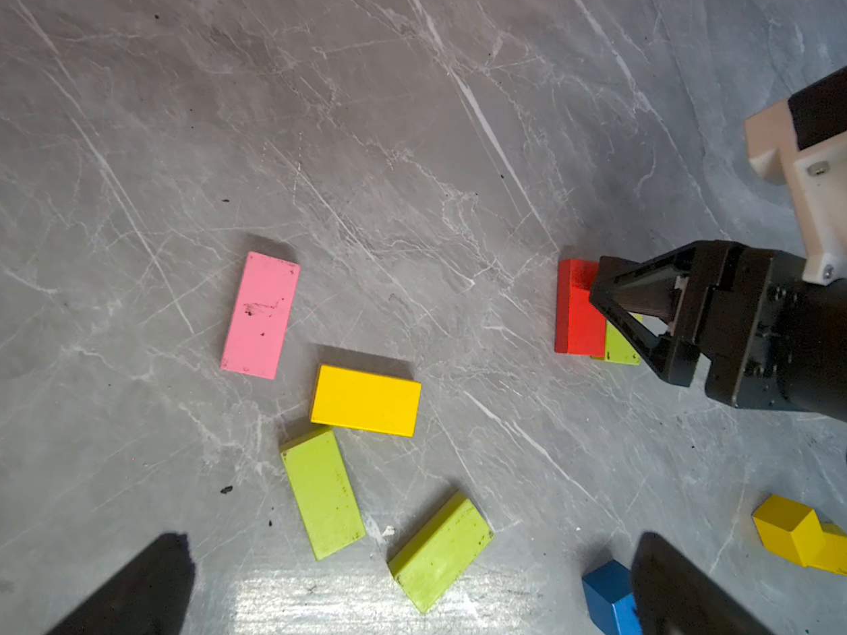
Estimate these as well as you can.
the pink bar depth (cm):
24.3
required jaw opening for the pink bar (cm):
2.8
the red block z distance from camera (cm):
30.5
